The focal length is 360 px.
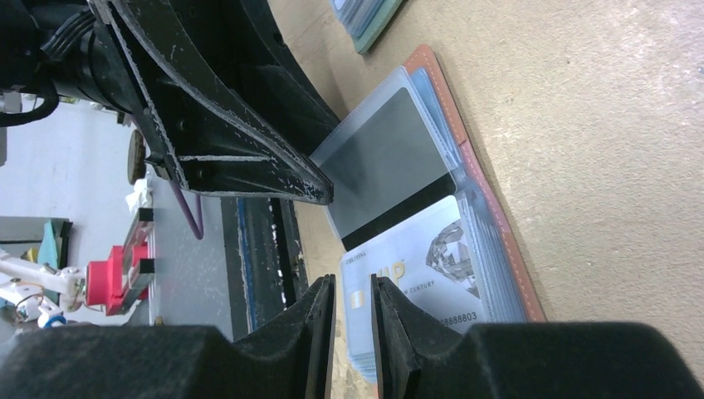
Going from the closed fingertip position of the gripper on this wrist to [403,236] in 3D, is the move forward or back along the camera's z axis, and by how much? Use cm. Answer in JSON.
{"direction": "forward", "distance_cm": 1.9}

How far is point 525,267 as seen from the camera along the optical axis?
140 mm

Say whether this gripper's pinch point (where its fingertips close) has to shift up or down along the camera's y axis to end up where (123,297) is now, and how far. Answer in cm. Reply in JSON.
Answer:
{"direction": "down", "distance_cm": 19.7}

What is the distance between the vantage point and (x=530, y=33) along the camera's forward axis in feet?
0.467

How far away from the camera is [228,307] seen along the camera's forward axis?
1.219 ft

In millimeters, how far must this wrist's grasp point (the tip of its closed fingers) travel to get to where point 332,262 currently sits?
98

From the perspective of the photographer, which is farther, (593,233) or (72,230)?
(72,230)

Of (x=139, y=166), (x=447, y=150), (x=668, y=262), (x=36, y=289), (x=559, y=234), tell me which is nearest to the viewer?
(x=668, y=262)

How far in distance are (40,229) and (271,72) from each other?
2.773 m

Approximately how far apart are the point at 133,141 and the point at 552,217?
2495 mm

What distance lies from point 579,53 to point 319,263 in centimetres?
19.4

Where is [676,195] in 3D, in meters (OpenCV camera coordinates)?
(0.094, -0.003, 0.105)

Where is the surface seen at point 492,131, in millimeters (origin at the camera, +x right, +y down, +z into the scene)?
(57, -31, 154)

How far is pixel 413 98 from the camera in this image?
168 millimetres

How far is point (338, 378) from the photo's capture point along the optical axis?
0.233 metres

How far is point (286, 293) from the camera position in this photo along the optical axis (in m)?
0.291

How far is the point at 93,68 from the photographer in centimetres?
19.1

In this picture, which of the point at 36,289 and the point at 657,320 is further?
the point at 36,289

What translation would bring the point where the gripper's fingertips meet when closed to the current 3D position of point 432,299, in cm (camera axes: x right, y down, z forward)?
(3.3, 1.3, 0.2)

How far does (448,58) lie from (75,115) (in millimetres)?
3100

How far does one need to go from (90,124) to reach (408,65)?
3.041 m

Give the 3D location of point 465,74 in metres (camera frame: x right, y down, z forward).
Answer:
(0.049, -0.060, 0.166)

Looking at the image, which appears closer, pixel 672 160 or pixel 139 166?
pixel 672 160

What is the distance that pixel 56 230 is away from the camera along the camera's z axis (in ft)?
7.082

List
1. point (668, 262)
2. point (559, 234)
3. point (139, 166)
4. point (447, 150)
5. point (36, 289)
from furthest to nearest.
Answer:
point (139, 166) > point (36, 289) > point (447, 150) > point (559, 234) > point (668, 262)

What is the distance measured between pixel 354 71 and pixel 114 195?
2712 millimetres

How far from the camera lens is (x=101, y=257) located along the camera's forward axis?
2.235 meters
